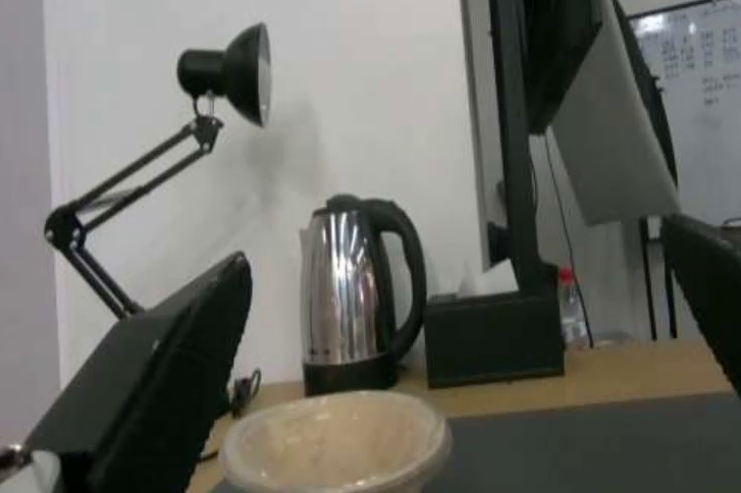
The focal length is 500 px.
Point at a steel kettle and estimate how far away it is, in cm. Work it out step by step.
Position in the image: (358, 292)
Opposite edges: (300, 295), (425, 291)
Size in pixels = sqrt((425 - 300)**2 + (295 - 291)**2) = 125 px
Actual size ~ 19.6 cm
Depth = focal length * actual size / size in pixels = 500 * 19.6 / 125 = 78.4 cm
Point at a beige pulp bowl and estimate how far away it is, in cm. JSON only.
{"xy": [336, 470], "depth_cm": 42.1}
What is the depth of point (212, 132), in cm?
76.1
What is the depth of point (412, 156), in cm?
90.2
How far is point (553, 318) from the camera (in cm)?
72.5
